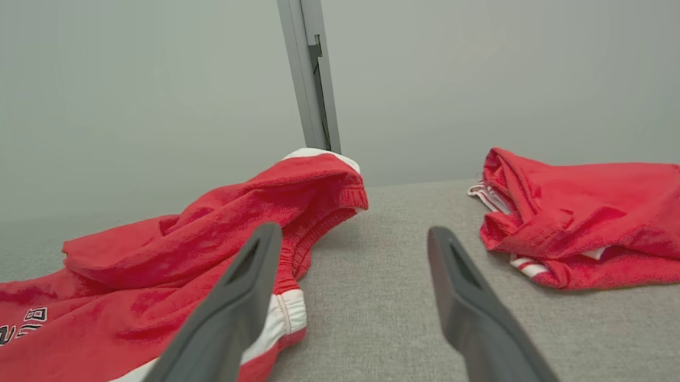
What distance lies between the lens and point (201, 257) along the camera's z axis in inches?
10.24

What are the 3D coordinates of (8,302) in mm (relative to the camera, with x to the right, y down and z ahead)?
(-251, 85, 282)

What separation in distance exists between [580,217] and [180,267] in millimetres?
274

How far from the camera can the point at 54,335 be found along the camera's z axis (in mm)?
223

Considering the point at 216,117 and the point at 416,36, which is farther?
the point at 216,117

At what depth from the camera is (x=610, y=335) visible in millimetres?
202

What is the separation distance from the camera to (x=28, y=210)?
857 mm

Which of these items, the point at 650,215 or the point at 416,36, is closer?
the point at 650,215

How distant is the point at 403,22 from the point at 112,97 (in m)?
0.54

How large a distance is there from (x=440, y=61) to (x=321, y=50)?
0.636 feet

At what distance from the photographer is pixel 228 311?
7.5 cm

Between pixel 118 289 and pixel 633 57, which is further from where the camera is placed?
pixel 633 57

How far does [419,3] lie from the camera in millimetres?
578

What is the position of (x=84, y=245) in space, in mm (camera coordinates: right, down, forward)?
(-174, 37, 259)

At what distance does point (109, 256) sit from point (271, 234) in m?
0.21

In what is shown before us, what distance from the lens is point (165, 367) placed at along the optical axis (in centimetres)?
6.2

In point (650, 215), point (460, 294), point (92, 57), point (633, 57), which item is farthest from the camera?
point (92, 57)

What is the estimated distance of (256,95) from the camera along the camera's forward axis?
2.212ft

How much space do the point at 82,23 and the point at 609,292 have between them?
821 mm

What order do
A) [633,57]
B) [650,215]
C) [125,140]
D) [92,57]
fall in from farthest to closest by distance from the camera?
[125,140]
[92,57]
[633,57]
[650,215]

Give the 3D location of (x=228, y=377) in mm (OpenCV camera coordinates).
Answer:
(-21, 35, 68)

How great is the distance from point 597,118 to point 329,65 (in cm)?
46.4

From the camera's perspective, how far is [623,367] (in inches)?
7.27
